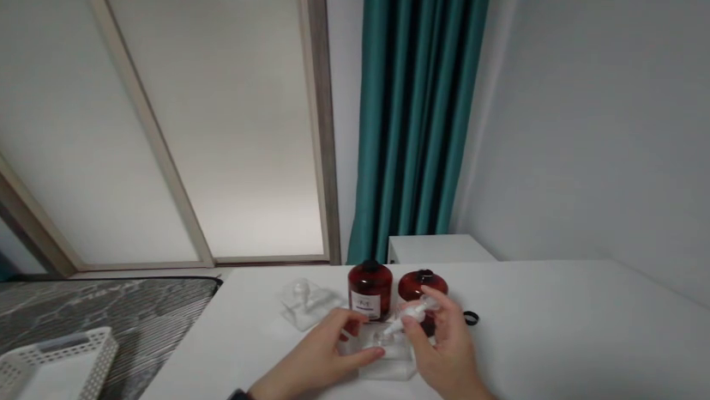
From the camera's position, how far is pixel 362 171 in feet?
4.041

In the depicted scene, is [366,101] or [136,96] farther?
[136,96]

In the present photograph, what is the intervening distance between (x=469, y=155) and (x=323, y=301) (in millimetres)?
1198

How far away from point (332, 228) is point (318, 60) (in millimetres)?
1033

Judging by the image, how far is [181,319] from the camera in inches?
27.72

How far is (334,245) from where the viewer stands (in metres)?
1.601

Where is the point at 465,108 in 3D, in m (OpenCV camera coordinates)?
(0.417, -0.459, 1.059)

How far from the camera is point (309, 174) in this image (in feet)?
4.811

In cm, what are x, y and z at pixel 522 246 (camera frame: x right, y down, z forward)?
(72.4, 26.6, 115.3)

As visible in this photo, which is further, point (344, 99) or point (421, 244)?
point (421, 244)

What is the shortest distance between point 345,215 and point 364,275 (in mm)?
1029

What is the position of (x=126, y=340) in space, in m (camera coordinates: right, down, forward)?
(-0.569, 0.464, 0.637)

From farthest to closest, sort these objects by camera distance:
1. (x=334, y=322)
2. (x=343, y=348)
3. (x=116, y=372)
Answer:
(x=116, y=372), (x=343, y=348), (x=334, y=322)

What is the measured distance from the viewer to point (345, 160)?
1.258m

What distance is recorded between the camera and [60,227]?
1.737 m

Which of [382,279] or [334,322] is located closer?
[334,322]

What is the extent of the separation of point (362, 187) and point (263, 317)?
0.915 metres

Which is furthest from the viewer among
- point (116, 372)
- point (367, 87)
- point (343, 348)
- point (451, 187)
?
point (451, 187)

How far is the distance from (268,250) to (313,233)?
1.198ft

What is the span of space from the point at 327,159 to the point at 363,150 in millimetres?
235

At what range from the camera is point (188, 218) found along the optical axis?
166.1cm

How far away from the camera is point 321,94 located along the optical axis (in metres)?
1.150

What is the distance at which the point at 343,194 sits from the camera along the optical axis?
1379 millimetres
